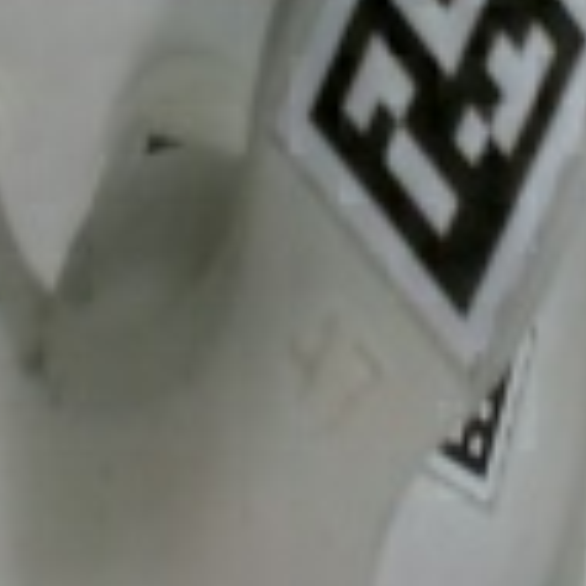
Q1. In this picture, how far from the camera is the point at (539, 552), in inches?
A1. About 8.8 inches from the camera.

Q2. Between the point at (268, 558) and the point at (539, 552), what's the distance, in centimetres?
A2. I'd say 14.2 centimetres.

